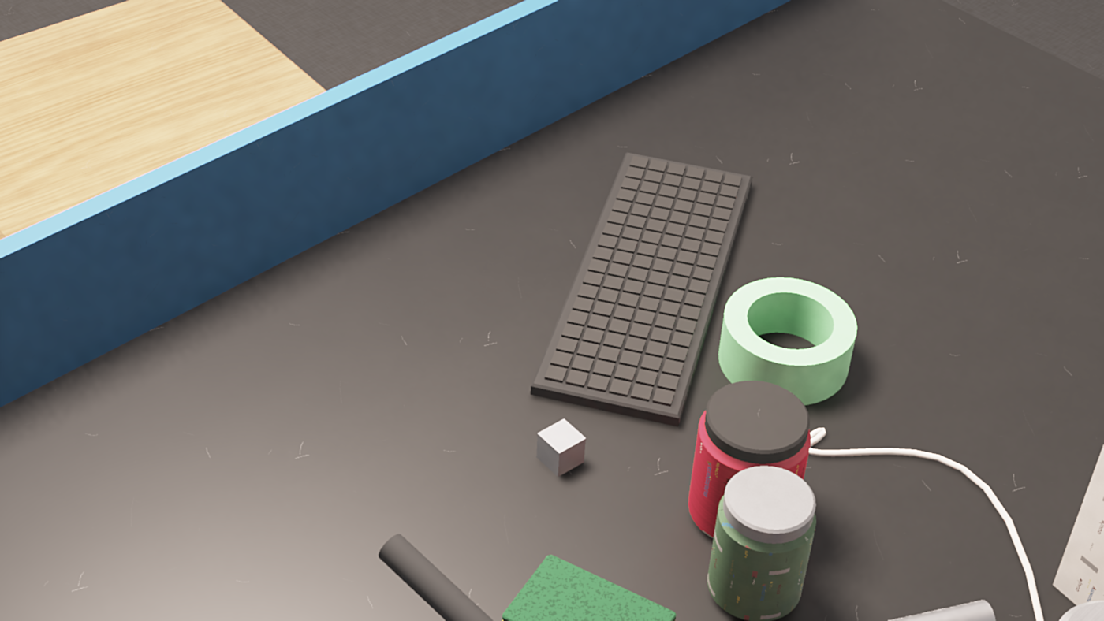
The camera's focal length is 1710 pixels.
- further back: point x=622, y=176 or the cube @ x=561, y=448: Point x=622, y=176
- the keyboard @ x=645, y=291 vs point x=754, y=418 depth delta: 0.25 m
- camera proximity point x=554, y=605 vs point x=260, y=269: Point x=554, y=605
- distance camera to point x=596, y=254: 1.59 m
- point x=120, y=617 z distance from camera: 1.27 m
